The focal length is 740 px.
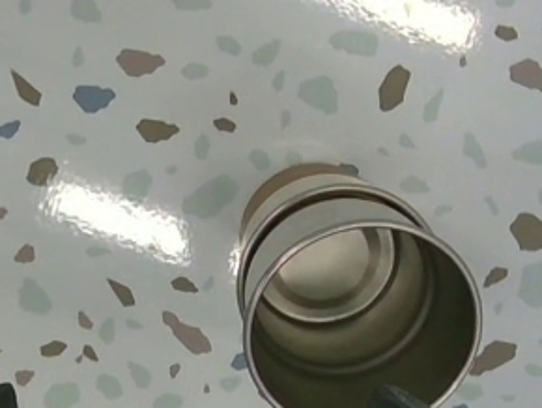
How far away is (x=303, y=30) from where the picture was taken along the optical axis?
0.34m

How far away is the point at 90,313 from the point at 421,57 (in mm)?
198

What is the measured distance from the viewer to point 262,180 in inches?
13.98

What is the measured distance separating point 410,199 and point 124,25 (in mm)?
155

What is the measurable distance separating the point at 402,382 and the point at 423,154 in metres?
0.13

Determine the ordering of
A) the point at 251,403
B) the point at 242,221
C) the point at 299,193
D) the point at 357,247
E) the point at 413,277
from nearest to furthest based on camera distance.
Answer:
1. the point at 299,193
2. the point at 413,277
3. the point at 357,247
4. the point at 242,221
5. the point at 251,403

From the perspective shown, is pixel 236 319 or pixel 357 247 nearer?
pixel 357 247

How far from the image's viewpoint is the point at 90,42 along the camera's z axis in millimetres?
335

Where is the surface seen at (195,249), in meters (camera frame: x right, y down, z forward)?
(-0.037, 0.022, 0.359)

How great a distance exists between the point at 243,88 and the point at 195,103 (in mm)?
23

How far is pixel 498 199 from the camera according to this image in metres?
0.37

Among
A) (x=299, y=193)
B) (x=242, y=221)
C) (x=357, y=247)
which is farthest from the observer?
(x=242, y=221)

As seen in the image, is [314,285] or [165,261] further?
[165,261]

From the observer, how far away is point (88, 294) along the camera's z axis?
0.36m

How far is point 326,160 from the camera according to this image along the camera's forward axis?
0.36m

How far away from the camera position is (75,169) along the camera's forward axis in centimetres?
34.6

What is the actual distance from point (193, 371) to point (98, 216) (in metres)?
0.09

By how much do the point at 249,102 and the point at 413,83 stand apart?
0.246ft

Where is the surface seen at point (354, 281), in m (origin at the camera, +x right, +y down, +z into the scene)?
(0.036, 0.034, 0.324)

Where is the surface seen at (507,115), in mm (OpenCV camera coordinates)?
(108, -40, 359)

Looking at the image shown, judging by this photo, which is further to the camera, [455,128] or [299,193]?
[455,128]

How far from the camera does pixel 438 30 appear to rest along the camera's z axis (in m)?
0.35

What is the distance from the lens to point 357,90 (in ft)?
1.15
